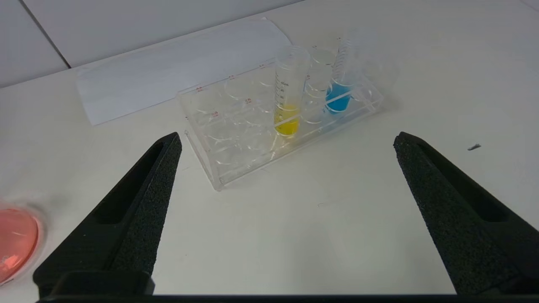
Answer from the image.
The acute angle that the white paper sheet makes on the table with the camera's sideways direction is 31 deg.
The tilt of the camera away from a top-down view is 30 deg.
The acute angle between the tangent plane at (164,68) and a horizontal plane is 1 deg.
